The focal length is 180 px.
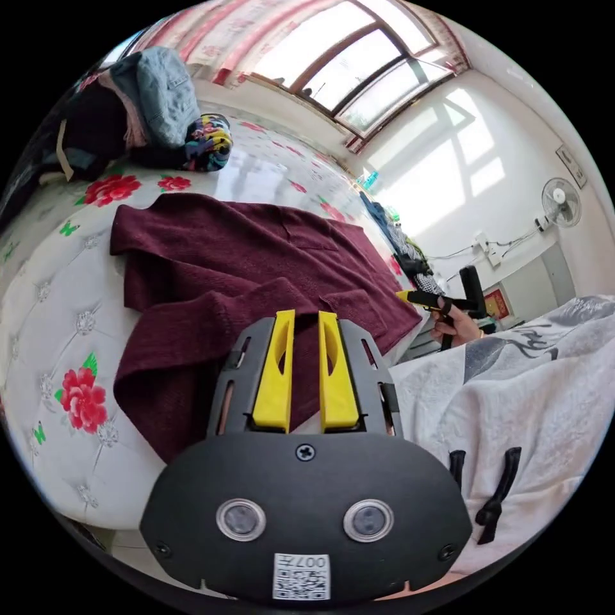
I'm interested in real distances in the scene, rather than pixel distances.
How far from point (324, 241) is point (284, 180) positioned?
0.39m

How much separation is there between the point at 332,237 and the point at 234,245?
348mm

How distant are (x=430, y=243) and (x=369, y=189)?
957 mm

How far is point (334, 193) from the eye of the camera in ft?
3.14

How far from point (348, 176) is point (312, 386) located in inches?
86.90

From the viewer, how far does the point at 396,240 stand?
1.15 metres

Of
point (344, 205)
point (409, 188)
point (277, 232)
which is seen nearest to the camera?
point (277, 232)

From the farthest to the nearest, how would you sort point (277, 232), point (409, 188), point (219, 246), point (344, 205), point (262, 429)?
1. point (409, 188)
2. point (344, 205)
3. point (277, 232)
4. point (219, 246)
5. point (262, 429)

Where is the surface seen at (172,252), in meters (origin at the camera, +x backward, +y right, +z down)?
(-0.223, -0.212, -0.094)

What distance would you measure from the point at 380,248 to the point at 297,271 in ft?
2.36

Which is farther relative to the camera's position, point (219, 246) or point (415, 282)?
point (415, 282)

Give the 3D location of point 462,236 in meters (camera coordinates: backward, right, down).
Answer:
(-1.316, 1.531, -0.757)

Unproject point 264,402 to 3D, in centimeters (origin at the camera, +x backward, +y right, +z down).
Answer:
(-6.6, -1.8, 3.6)

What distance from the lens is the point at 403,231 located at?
1776 millimetres

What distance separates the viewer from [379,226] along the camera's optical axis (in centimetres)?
120.8

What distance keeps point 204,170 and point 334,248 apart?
0.47 meters

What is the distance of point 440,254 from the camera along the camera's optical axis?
5.066ft

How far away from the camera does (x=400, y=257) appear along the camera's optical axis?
1030 mm

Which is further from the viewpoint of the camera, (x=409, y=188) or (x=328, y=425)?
(x=409, y=188)

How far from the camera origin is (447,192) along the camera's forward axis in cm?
127.2

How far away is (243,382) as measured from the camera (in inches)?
2.85

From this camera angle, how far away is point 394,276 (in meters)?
0.81

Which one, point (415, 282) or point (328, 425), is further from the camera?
point (415, 282)
